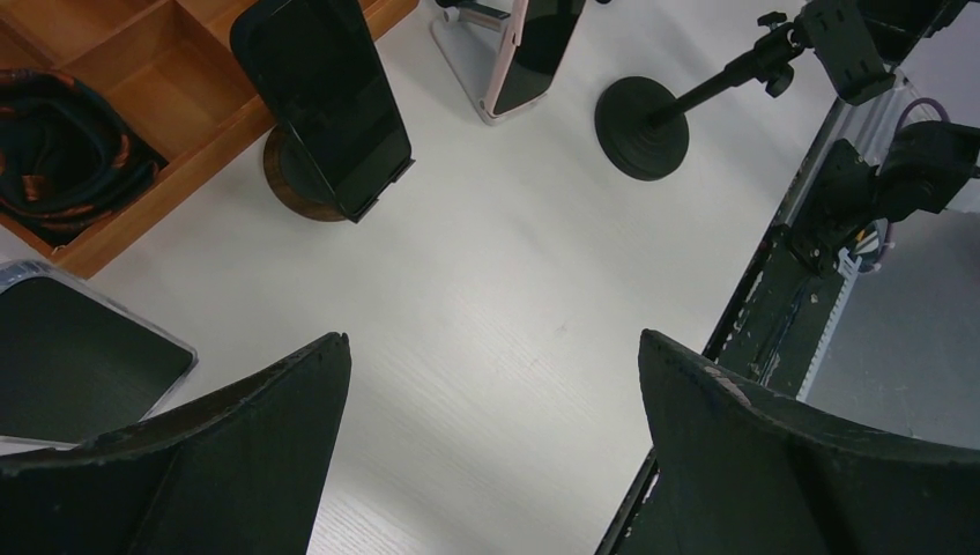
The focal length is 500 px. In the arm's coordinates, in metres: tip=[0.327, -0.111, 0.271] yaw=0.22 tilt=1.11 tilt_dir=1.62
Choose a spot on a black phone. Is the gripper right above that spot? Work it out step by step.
Black phone: at (304, 51)
Spot straight below the gripper: (382, 364)
Offset right in the image: about -0.065 m
Offset up in the image: about 0.158 m
Image right, in the arm's axes = (cos(yaw), sin(yaw)) = (cos(0.22), sin(0.22)) = (0.976, 0.218)
Image up, in the arm's axes = (-sin(yaw), cos(yaw)) = (-0.218, 0.976)
Move = offset right * image right + offset up * image up = -0.065 * (0.976, 0.218) + 0.158 * (-0.218, 0.976) = (-0.098, 0.140) m
Goal = tip + move = (0.327, -0.111) + (-0.098, 0.140) = (0.229, 0.029) m
Distance to move = sqrt((-0.098)^2 + 0.140^2) = 0.171 m
Lined up (within 0.02 m)? 0.171 >= 0.02, so no
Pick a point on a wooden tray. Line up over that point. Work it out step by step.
Wooden tray: at (145, 49)
Spot straight below the gripper: (382, 364)
Offset right in the image: about -0.176 m
Offset up in the image: about 0.215 m
Image right, in the arm's axes = (cos(yaw), sin(yaw)) = (cos(0.22), sin(0.22)) = (0.976, 0.218)
Image up, in the arm's axes = (-sin(yaw), cos(yaw)) = (-0.218, 0.976)
Move = offset right * image right + offset up * image up = -0.176 * (0.976, 0.218) + 0.215 * (-0.218, 0.976) = (-0.219, 0.171) m
Goal = tip + move = (0.327, -0.111) + (-0.219, 0.171) = (0.108, 0.060) m
Distance to move = sqrt((-0.219)^2 + 0.171^2) = 0.278 m
Lined up already (within 0.02 m)? 0.278 >= 0.02, so no
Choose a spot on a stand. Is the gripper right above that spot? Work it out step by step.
Stand: at (641, 121)
Spot straight below the gripper: (382, 364)
Offset right in the image: about 0.253 m
Offset up in the image: about 0.248 m
Image right, in the arm's axes = (cos(yaw), sin(yaw)) = (cos(0.22), sin(0.22)) = (0.976, 0.218)
Image up, in the arm's axes = (-sin(yaw), cos(yaw)) = (-0.218, 0.976)
Move = offset right * image right + offset up * image up = 0.253 * (0.976, 0.218) + 0.248 * (-0.218, 0.976) = (0.193, 0.297) m
Goal = tip + move = (0.327, -0.111) + (0.193, 0.297) = (0.520, 0.186) m
Distance to move = sqrt(0.193^2 + 0.297^2) = 0.354 m
Lined up (within 0.02 m)? 0.354 >= 0.02, so no
